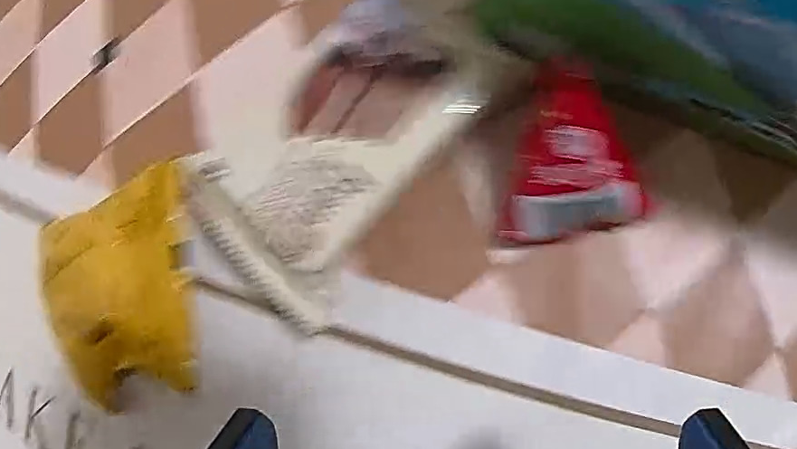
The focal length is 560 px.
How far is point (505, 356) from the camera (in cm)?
19.0
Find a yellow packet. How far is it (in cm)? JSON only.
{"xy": [118, 276], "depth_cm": 16.8}
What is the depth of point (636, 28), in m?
0.147
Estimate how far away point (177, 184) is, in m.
0.177
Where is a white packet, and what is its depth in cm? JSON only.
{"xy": [309, 195], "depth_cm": 17.5}
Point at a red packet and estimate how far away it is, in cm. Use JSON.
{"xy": [566, 158], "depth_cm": 17.5}
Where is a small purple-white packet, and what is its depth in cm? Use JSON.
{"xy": [380, 31], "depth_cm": 18.1}
